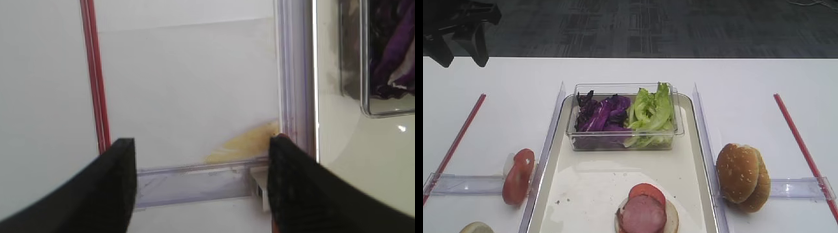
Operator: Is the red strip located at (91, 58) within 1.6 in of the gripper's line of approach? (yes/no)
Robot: No.
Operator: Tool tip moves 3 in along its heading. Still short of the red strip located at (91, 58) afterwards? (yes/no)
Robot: Yes.
